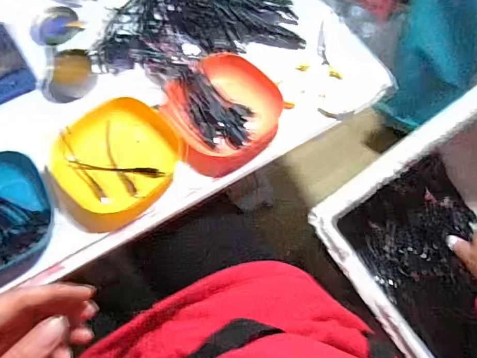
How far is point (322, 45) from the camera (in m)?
0.583
